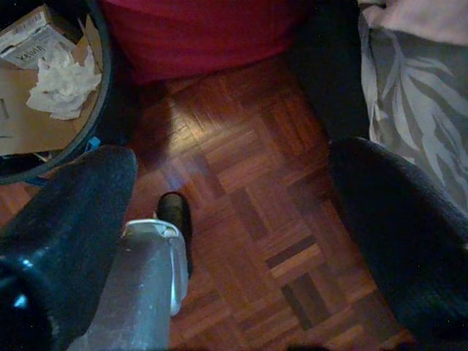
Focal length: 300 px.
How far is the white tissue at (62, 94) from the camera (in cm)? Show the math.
Actual size: about 10.2 cm
Edges: (56, 118), (73, 58)
Size in the image = sqrt((73 - 56)^2 + (118 - 58)^2) = 62 px
Depth = focal length * actual size / size in the image = 300 * 10.2 / 62 = 49.4 cm
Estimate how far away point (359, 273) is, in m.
0.668
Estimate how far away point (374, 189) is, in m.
0.077
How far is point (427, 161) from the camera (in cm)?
39.1
